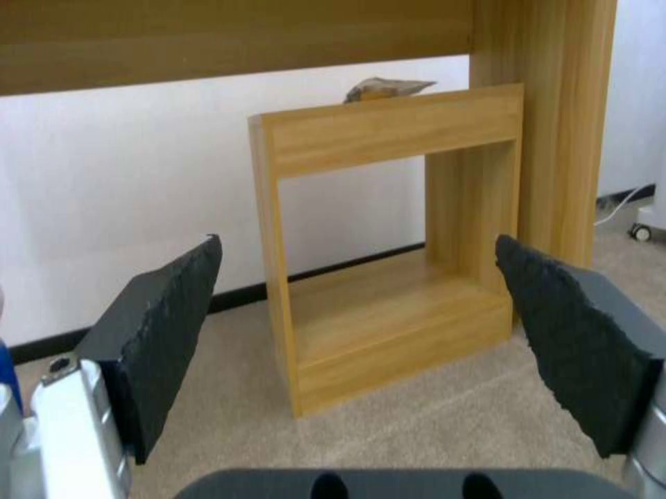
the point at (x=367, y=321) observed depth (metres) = 0.843
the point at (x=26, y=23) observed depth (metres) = 0.628
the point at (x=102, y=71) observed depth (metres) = 0.683
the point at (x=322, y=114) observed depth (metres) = 0.628
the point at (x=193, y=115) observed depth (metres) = 1.043
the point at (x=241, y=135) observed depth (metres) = 1.099
